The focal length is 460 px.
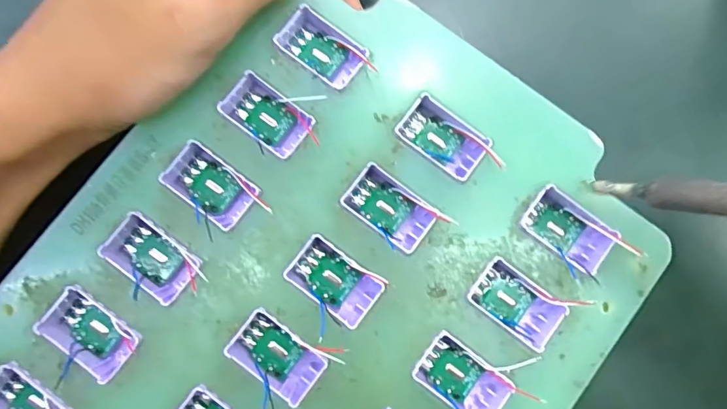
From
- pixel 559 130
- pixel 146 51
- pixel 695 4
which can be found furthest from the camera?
pixel 695 4

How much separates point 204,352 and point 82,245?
0.06 m

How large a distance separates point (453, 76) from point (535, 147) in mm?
40

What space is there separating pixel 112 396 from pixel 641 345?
7.98 inches

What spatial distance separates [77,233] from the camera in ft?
0.52

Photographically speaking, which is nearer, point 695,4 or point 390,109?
point 390,109

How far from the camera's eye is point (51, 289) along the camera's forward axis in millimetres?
156

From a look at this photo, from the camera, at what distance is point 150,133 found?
164mm

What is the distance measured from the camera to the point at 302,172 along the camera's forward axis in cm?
16.5

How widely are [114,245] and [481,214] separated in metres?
0.13

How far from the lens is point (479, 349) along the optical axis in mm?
158

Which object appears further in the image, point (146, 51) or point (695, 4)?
point (695, 4)

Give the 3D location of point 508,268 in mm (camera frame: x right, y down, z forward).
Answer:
(51, 22, 162)

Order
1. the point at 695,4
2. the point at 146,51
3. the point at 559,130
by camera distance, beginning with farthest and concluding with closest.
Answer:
the point at 695,4 → the point at 559,130 → the point at 146,51

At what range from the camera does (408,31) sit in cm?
17.1

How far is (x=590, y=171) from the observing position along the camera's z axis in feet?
0.55

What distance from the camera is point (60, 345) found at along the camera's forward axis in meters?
0.15

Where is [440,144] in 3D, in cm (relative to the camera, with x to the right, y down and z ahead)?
(2.9, -2.3, 17.5)

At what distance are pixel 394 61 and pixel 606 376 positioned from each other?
0.495 ft

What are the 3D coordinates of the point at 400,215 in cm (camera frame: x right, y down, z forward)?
(1.4, 0.4, 17.1)

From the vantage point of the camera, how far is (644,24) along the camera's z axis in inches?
8.25
